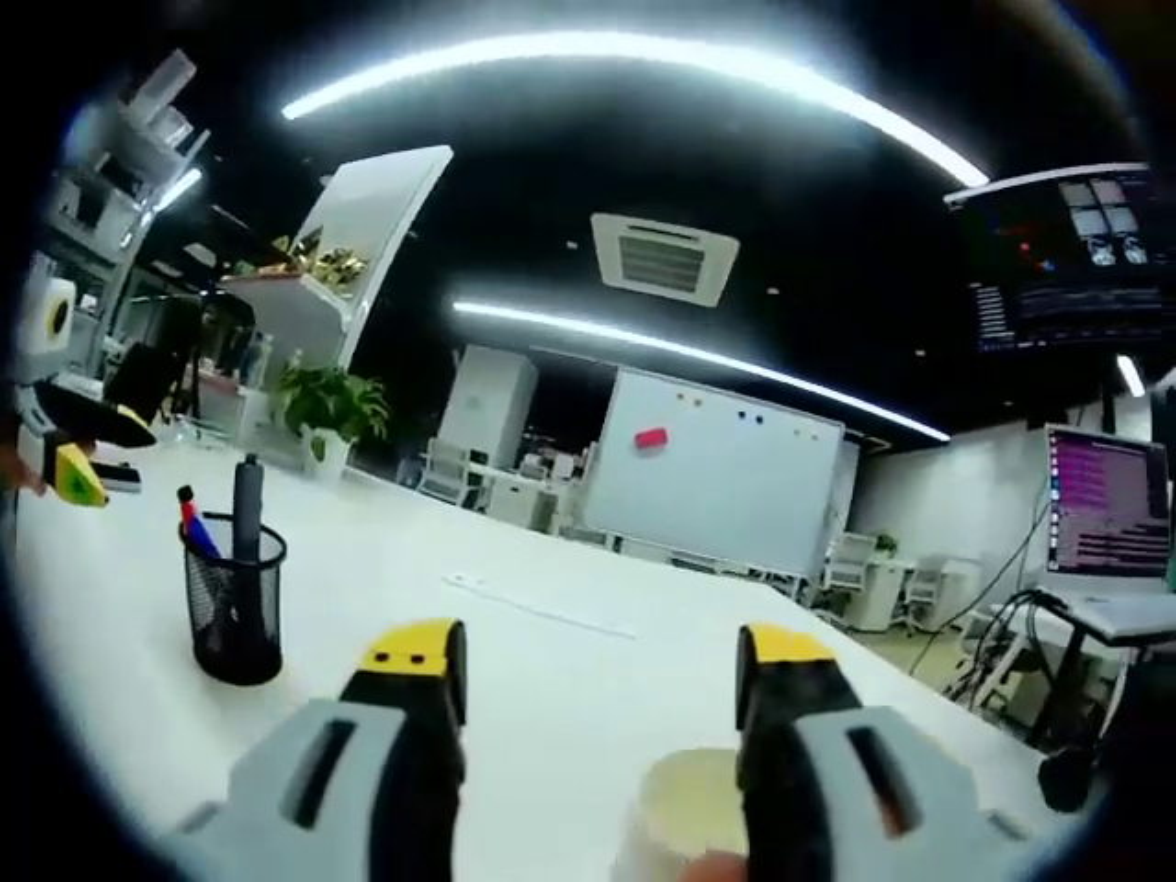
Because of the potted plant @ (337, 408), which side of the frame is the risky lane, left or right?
Left
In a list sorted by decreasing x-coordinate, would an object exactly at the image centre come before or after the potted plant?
Before
